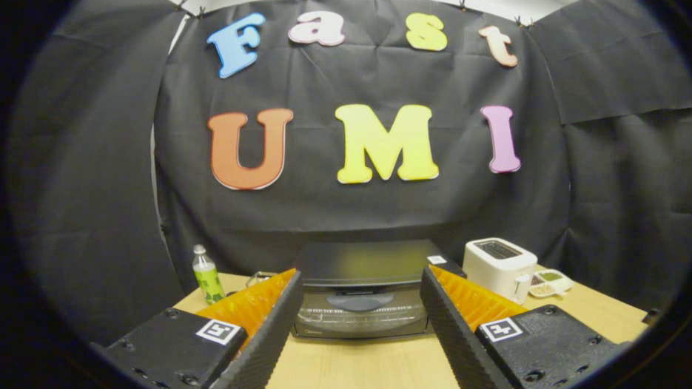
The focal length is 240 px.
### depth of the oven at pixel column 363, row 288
363 millimetres

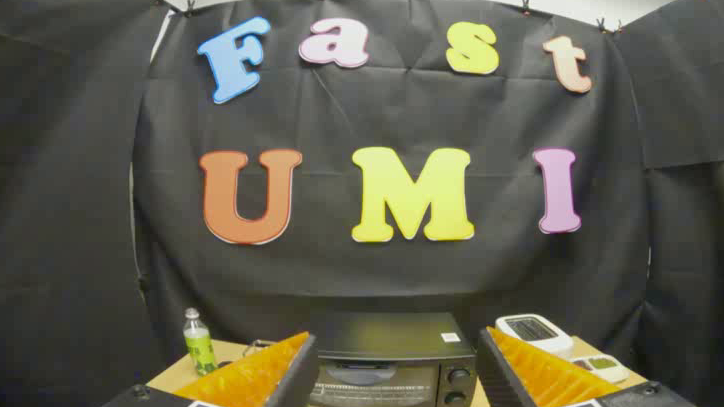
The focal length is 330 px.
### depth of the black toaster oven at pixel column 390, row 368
457 millimetres

